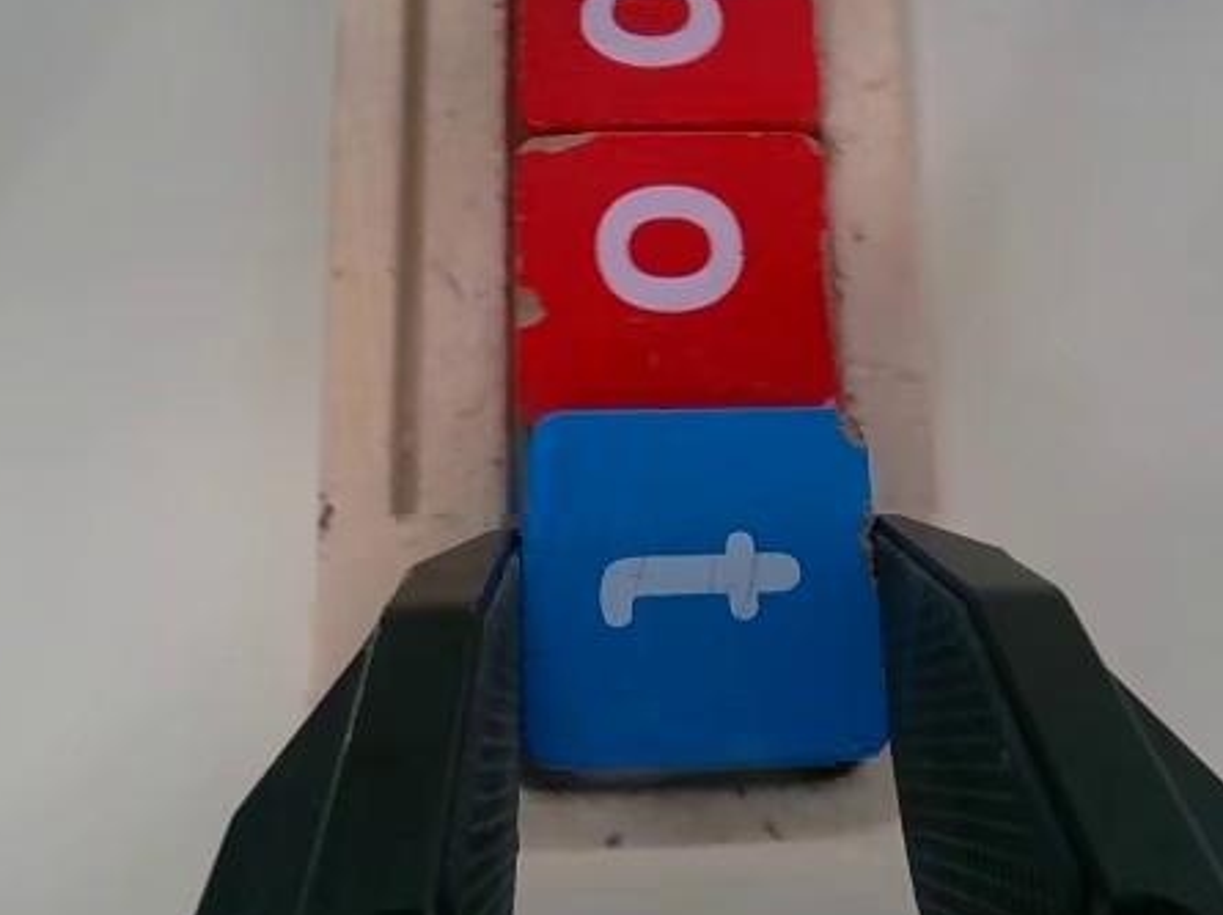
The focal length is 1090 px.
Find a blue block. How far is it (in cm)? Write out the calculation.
Position in the image: (699, 581)
Edge pixels: (698, 413), (706, 770)
Apparent span = sqrt((706 - 698)^2 + (770 - 413)^2) = 357 px
Real span ≈ 3.1 cm
Distance from the camera = focal length * real span / apparent span = 1090 * 3.1 / 357 = 9.5 cm
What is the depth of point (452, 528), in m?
0.11
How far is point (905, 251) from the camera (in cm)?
11.4
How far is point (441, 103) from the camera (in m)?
0.11
